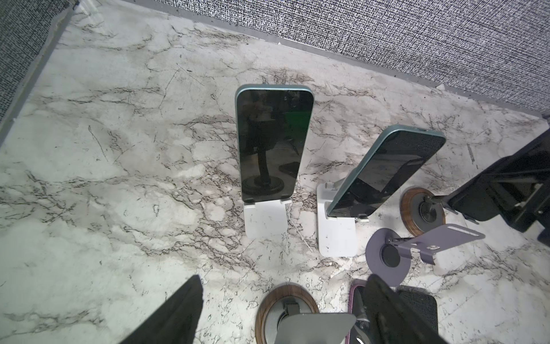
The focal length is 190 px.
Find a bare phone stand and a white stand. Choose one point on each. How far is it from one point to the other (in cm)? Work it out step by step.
Bare phone stand: at (388, 256), depth ≈ 32.1 cm
White stand: at (266, 222), depth ≈ 29.5 cm
Offset across the image ≈ 20.9 cm
Depth offset = 32.1 − 29.5 = 2.6 cm
Straight-line distance = √(offset across the image² + depth offset²) = √(20.9² + 2.6²) = 21.1 cm
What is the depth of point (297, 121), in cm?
18.3
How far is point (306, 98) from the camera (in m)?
0.169
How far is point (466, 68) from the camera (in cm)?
45.2
